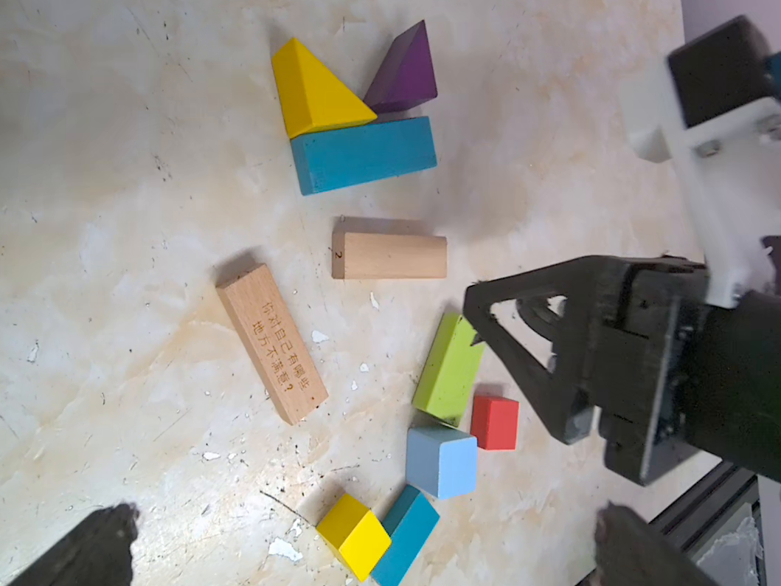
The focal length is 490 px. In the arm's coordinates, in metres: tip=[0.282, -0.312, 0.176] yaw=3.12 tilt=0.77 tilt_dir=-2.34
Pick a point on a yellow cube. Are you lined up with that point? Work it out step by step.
Yellow cube: pixel (352, 529)
Spot straight below the gripper: (162, 394)
Error right in the picture ~ 0.091 m
Error up in the picture ~ -0.071 m
Picture right, in the arm's axes = (cos(yaw), sin(yaw)) = (cos(3.12), sin(3.12)) = (-1.000, 0.022)
Picture up, in the arm's axes = (-sin(yaw), cos(yaw)) = (-0.022, -1.000)
Move = error right * picture right + error up * picture up = 0.091 * (-1.000, 0.022) + (-0.071) * (-0.022, -1.000) = (-0.089, 0.073) m
Target = tip + move = (0.282, -0.312) + (-0.089, 0.073) = (0.193, -0.239) m
Length of the move = sqrt((-0.089)**2 + 0.073**2) = 0.115 m
Lined up (within 0.02 m)? 0.115 >= 0.02, so no
